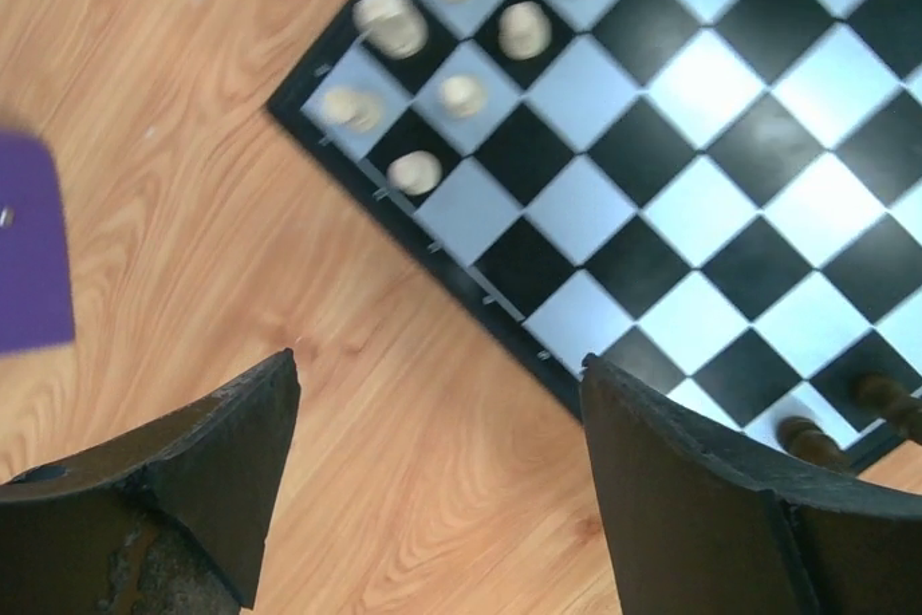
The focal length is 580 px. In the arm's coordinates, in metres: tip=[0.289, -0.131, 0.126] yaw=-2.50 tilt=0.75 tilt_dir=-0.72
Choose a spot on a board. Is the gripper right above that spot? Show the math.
Board: pixel (712, 209)
Spot straight below the gripper: (483, 304)
Offset right in the picture ≈ 0.088 m
Offset up in the picture ≈ 0.042 m
Picture right, in the arm's axes = (cos(yaw), sin(yaw)) = (cos(-2.50), sin(-2.50)) = (-0.801, -0.598)
Picture up, in the arm's axes = (-sin(yaw), cos(yaw)) = (0.598, -0.801)
Move = offset right * picture right + offset up * picture up = 0.088 * (-0.801, -0.598) + 0.042 * (0.598, -0.801) = (-0.045, -0.086) m
Target = tip + move = (0.289, -0.131) + (-0.045, -0.086) = (0.244, -0.217) m
Distance to move = sqrt((-0.045)^2 + (-0.086)^2) = 0.097 m
Lined up (within 0.02 m)? 0.097 >= 0.02, so no
